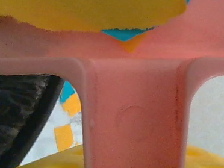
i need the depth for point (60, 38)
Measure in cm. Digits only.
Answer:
9.1
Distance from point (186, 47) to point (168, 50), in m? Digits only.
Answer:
0.007
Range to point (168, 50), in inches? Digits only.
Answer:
3.2
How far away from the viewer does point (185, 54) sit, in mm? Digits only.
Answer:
79
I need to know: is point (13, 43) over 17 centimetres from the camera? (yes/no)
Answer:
No
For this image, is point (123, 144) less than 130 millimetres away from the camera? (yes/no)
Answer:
Yes
